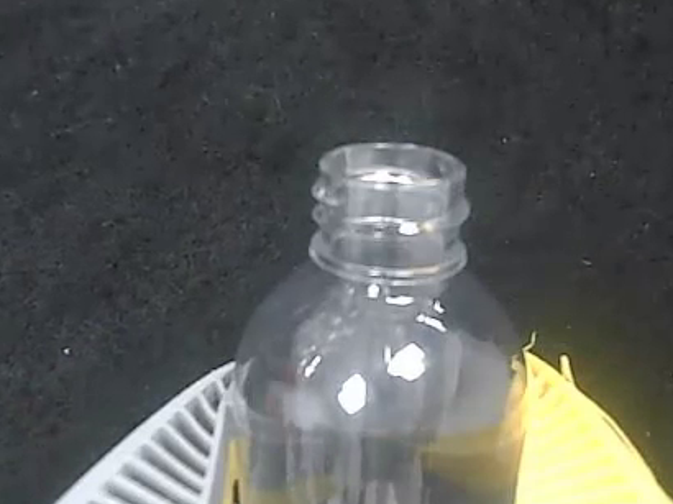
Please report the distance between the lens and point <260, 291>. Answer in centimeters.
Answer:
Maybe 16.4 cm.
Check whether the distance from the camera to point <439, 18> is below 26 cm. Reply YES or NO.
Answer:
YES
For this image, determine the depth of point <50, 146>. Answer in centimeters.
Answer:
Its depth is about 16.1 cm.
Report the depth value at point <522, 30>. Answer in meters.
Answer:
0.178 m.
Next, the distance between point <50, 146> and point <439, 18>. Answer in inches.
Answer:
Straight line: 3.6 in.
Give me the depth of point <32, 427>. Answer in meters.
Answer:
Point <32, 427> sits about 0.156 m away.
